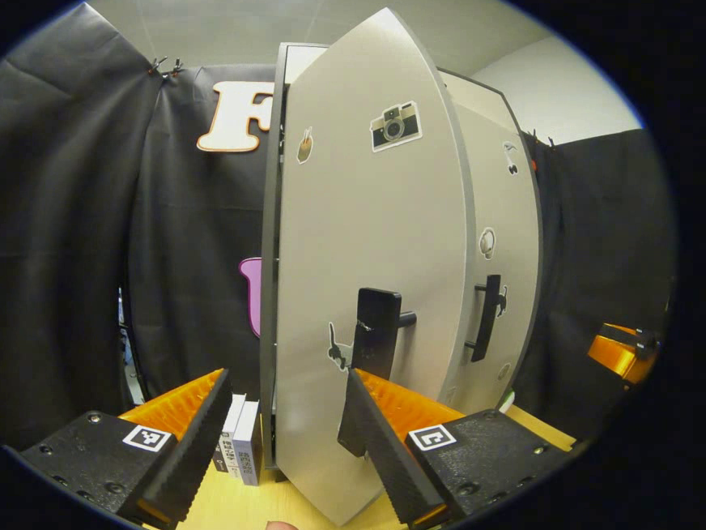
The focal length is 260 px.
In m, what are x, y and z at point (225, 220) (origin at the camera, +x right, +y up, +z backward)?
(-0.333, 0.137, -0.615)

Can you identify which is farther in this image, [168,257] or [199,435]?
[168,257]

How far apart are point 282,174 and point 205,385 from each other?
0.306 metres

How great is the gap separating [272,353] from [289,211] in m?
0.224

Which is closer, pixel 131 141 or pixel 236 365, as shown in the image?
pixel 131 141

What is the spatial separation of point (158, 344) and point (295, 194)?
650 mm

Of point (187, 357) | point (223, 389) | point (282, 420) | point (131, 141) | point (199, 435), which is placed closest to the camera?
point (199, 435)

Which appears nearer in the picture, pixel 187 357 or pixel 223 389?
pixel 223 389

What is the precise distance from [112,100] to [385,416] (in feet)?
2.645

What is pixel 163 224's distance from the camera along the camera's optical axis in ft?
1.813

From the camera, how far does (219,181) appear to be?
59.2cm

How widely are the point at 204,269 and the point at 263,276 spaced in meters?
0.405

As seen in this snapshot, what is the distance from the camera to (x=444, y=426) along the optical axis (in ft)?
0.247

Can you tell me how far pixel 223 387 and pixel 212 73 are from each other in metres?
0.956

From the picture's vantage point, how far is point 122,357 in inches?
18.32

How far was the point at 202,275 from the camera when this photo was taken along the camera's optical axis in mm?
614

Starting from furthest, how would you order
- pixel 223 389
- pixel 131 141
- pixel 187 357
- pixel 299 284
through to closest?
pixel 187 357 > pixel 131 141 > pixel 299 284 > pixel 223 389

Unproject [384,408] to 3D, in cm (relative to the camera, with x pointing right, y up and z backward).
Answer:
(1.9, -7.5, -10.4)

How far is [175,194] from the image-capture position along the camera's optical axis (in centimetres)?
55.6

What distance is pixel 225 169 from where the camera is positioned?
59.0cm

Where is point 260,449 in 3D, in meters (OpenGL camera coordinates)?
(-0.157, -0.437, -0.381)

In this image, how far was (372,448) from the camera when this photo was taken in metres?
0.085

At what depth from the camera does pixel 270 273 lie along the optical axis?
32.3 centimetres
